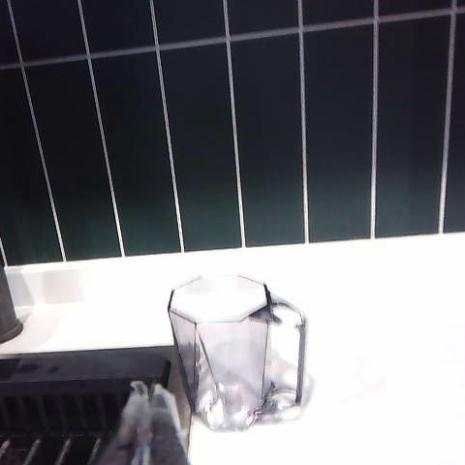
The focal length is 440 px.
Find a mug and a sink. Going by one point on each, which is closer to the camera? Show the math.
Mug: at (228, 349), depth: about 31.5 cm
Sink: at (19, 406), depth: about 43.6 cm
Depths: 31.5 < 43.6
Closer to the camera: mug
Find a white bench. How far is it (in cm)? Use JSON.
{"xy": [399, 329], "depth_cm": 44.8}
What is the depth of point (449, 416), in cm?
33.5
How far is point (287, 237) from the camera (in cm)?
54.1
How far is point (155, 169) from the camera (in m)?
0.525
